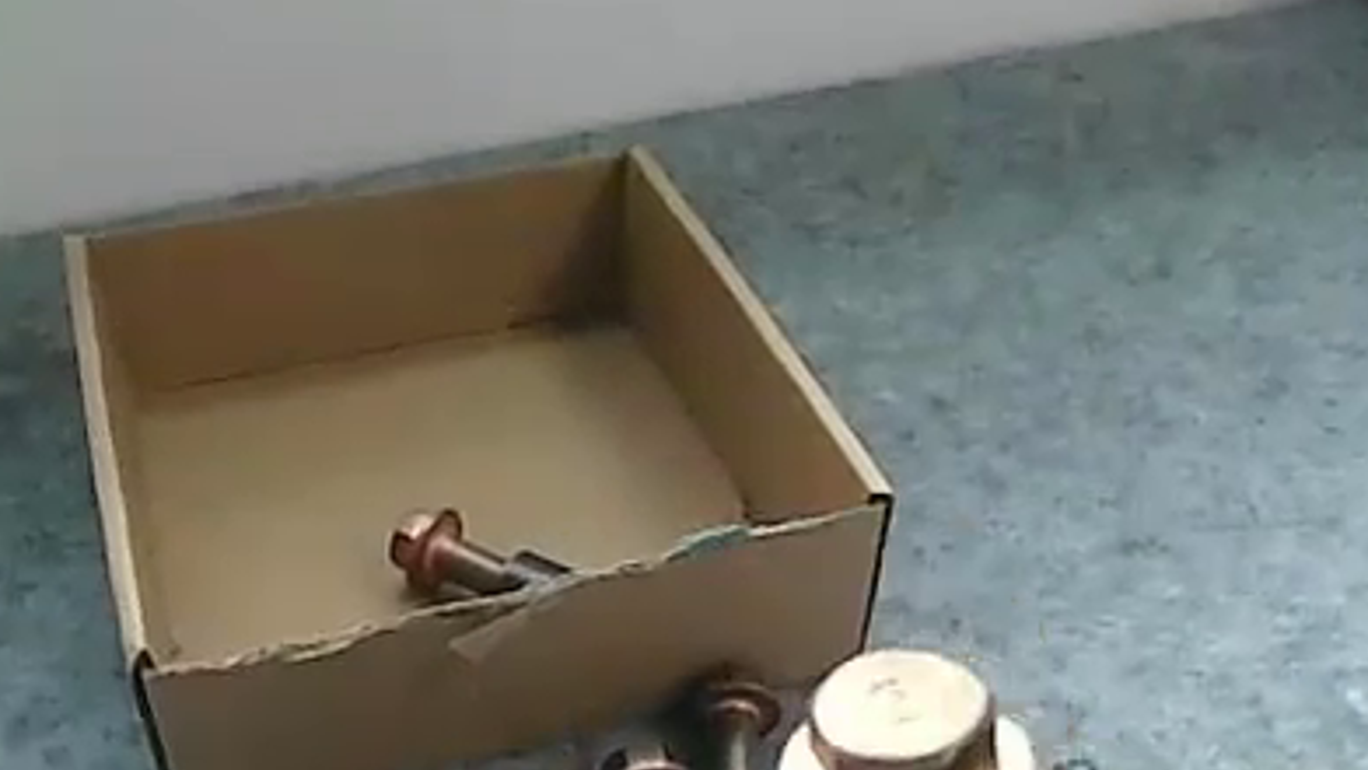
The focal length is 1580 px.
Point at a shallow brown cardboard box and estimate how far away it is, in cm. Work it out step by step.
Pixel: (516, 659)
Endpoints: (105, 538), (837, 416)
Size in pixels = sqrt((837 - 105)^2 + (538 - 416)^2) = 742 px
True size ≈ 15.2 cm
Depth = focal length * true size / size in pixels = 1580 * 15.2 / 742 = 32.4 cm
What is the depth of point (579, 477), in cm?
40.0
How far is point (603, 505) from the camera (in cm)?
39.3
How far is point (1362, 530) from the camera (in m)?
0.395
